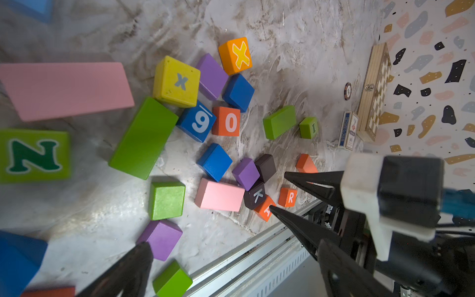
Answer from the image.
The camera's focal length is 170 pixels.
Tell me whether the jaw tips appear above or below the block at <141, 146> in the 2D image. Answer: Below
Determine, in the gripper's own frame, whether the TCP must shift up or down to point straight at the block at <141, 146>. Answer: Up
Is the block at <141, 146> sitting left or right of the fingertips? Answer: Left
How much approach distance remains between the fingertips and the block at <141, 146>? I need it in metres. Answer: 0.062m
